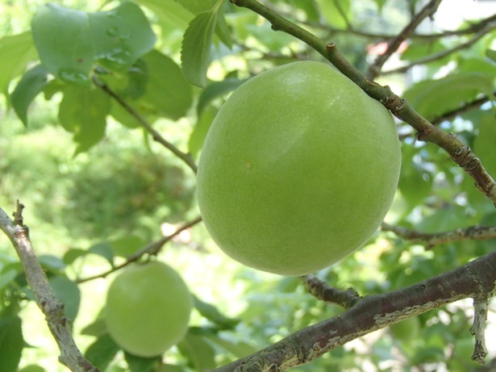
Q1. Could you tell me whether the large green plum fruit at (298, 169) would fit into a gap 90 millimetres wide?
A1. yes

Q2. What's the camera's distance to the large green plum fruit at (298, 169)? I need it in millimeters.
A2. 159

